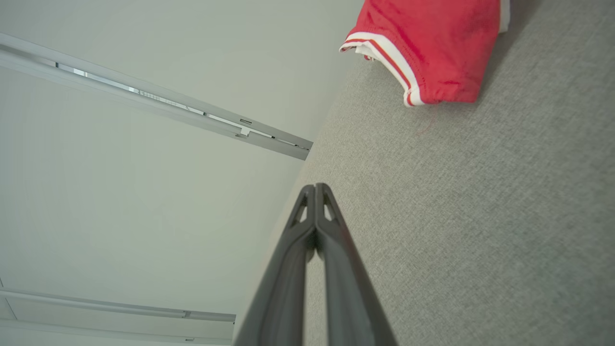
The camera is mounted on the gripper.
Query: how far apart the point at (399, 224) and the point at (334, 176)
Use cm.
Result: That's roughly 13.2 cm.
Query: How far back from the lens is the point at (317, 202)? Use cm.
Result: Its depth is about 9.1 cm.
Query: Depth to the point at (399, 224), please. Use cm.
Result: The camera is 19.1 cm from the point at (399, 224).
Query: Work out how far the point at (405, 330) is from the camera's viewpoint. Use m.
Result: Around 0.165 m.
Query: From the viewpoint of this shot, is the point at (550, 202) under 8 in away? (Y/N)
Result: Y
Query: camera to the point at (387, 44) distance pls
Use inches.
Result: I'd estimate 7.8 in.
